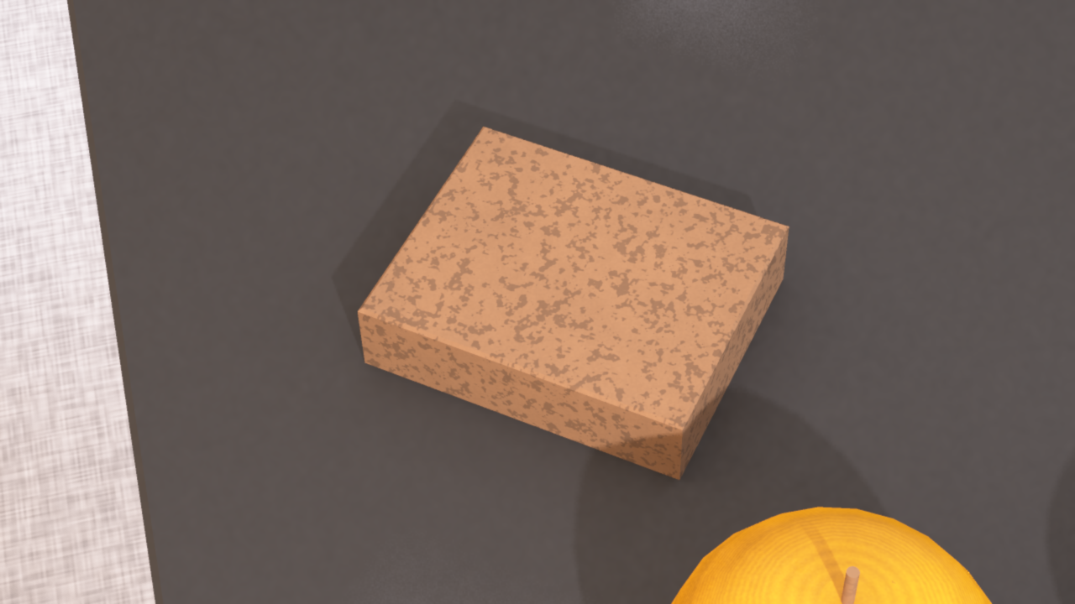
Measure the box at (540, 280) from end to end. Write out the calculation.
True size ≈ 8.7 cm
Edges: (412, 233), (742, 356)
Size in the image = √((742 − 412)² + (356 − 233)²) = 352 px
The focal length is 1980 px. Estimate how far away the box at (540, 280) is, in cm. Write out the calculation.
Distance = focal length × true size ÷ size in the image = 1980 × 8.7 ÷ 352 = 48.9 cm
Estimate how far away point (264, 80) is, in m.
0.560
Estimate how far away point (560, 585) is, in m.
0.453
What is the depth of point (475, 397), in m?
0.483
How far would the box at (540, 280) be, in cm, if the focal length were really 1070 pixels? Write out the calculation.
Distance = focal length × true size ÷ size in the image = 1070 × 8.7 ÷ 352 = 26.4 cm
